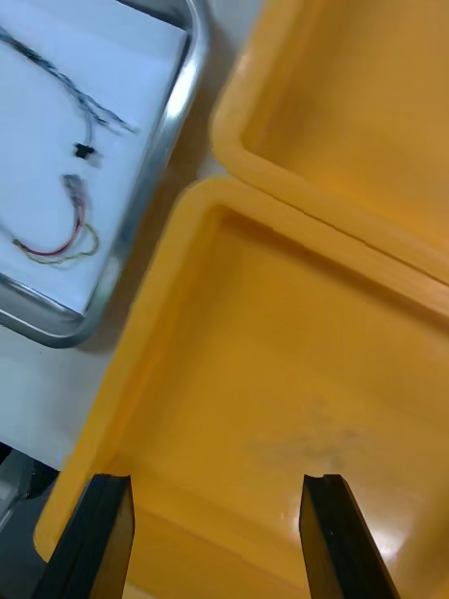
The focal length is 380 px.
[INFO] pixel 29,379 depth from viewpoint: 32 cm
[INFO] pixel 79,181 depth from viewpoint: 28 cm
[INFO] spatial distance pixel 296,448 to pixel 79,181: 27 cm
[INFO] distance from camera to pixel 428,316: 27 cm
[INFO] pixel 297,405 camera distance: 30 cm
